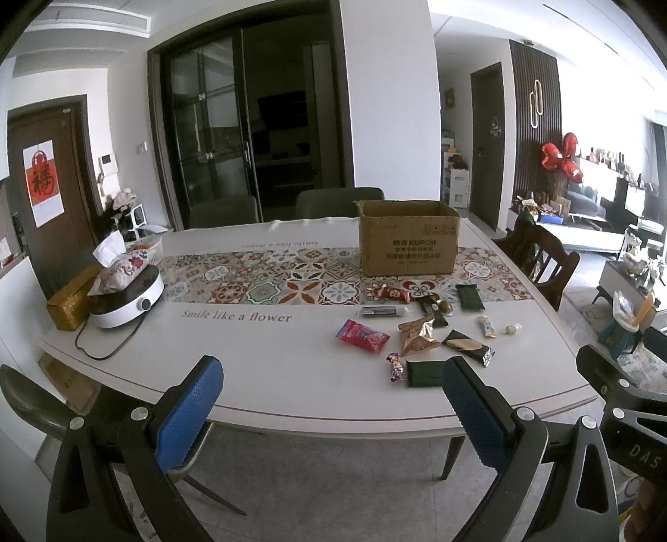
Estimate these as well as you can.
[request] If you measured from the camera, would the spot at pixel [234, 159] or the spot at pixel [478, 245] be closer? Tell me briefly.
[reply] The closer one is the spot at pixel [478, 245].
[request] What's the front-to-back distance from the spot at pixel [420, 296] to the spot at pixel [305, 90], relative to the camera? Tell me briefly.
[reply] 3.4 feet, approximately.
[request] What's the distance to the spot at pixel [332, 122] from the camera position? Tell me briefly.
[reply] 5.3 feet, roughly.
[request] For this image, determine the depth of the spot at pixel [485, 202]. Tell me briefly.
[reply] Roughly 9.9 feet from the viewpoint.
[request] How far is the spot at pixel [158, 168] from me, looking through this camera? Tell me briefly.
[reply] About 5.6 feet from the camera.
